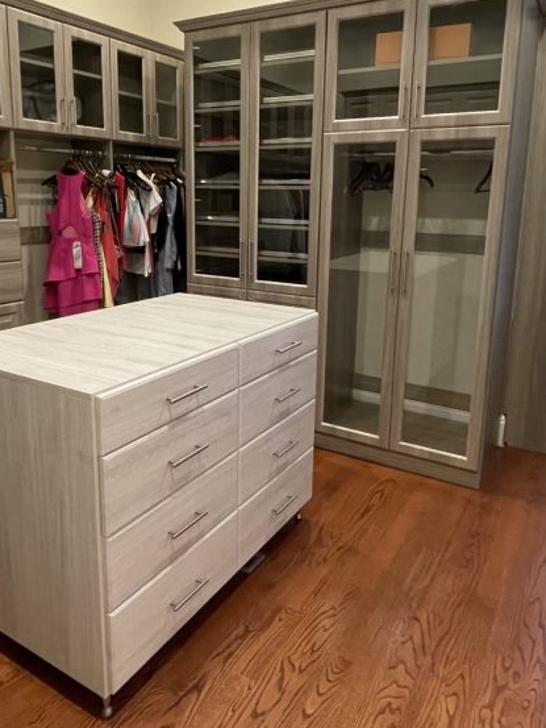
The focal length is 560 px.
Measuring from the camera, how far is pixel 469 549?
2407mm

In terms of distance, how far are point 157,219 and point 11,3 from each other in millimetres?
1371

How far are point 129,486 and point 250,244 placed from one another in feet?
6.55

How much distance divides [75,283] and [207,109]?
1.27 meters

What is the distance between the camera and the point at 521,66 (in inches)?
94.3

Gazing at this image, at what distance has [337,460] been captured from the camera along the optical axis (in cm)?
314

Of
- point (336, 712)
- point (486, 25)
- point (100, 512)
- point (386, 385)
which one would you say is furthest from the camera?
point (386, 385)

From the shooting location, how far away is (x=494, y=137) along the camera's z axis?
95.2 inches

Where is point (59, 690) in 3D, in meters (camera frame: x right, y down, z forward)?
(-0.61, 0.92, 1.68)

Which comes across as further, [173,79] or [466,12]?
[173,79]

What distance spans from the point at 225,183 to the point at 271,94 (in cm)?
56

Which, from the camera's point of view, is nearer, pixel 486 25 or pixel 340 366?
pixel 486 25

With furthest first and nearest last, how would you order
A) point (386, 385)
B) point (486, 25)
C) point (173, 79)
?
1. point (173, 79)
2. point (386, 385)
3. point (486, 25)

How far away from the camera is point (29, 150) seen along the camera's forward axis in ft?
9.96

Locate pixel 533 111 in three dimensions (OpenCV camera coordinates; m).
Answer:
(1.33, -1.29, 2.79)

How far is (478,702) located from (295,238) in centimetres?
217

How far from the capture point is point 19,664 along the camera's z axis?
5.79 feet

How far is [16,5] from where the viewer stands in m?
2.56

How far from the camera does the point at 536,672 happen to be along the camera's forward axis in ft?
5.96

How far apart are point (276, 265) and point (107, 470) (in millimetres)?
2000

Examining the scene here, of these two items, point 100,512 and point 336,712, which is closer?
point 100,512

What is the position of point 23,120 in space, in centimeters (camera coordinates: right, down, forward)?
(-127, -124, 271)

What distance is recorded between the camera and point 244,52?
2.88 meters
